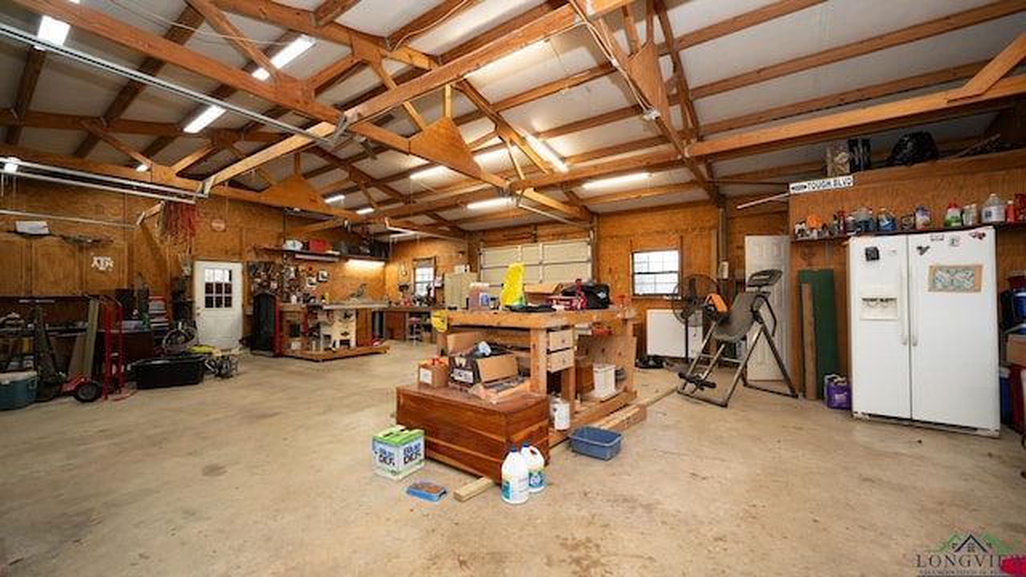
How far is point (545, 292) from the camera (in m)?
3.621
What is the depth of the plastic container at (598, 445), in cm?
277.9
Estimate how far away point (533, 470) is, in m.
2.243
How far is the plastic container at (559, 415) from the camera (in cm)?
285.7
